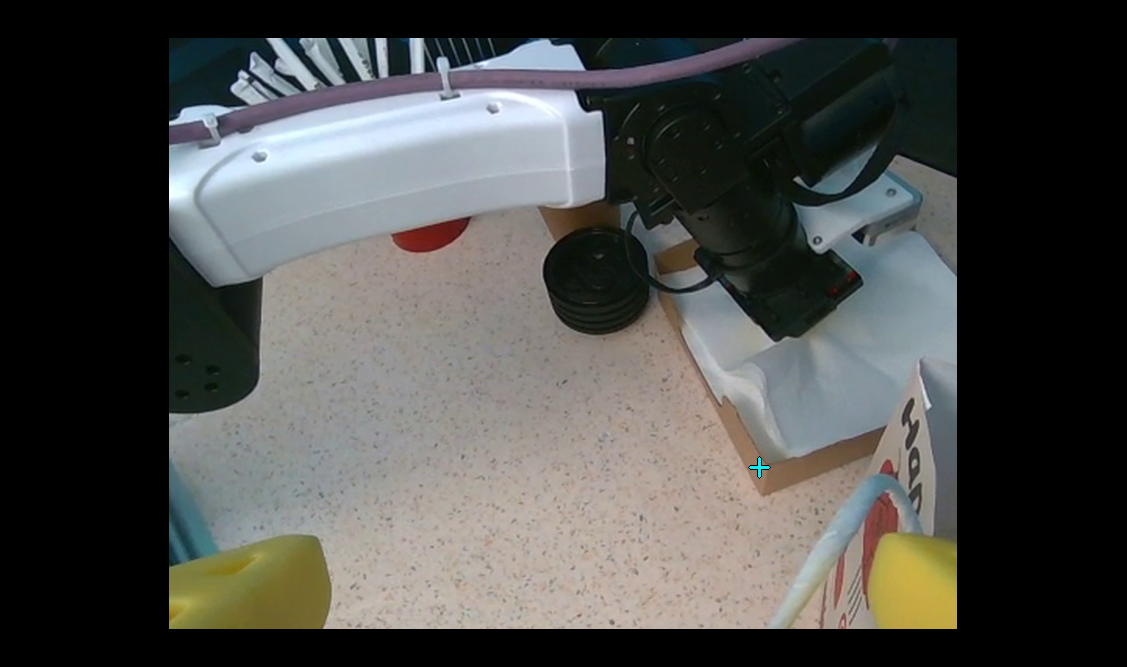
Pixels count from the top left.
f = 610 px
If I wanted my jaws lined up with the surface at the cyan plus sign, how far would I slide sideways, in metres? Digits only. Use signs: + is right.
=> +0.113
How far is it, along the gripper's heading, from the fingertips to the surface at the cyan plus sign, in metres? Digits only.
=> 0.267
